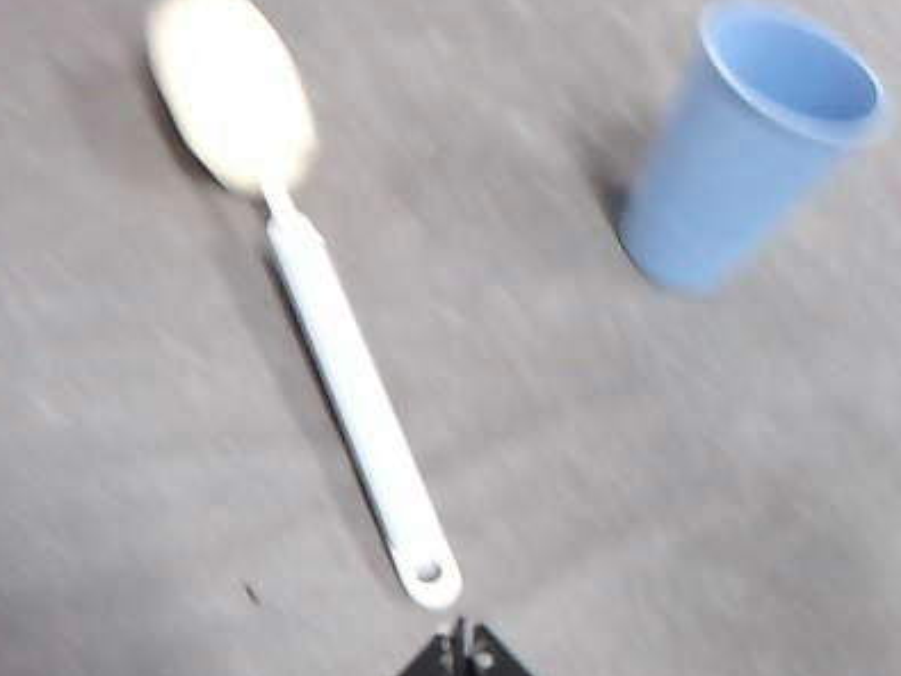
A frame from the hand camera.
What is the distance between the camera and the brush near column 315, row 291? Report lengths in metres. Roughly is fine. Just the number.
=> 0.39
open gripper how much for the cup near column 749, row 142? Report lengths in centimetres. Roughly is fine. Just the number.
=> 7
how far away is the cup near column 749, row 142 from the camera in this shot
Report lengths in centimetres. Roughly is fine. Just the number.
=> 43
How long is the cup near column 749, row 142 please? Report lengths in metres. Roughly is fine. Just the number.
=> 0.13
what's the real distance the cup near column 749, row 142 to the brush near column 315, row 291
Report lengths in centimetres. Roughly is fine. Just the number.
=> 19
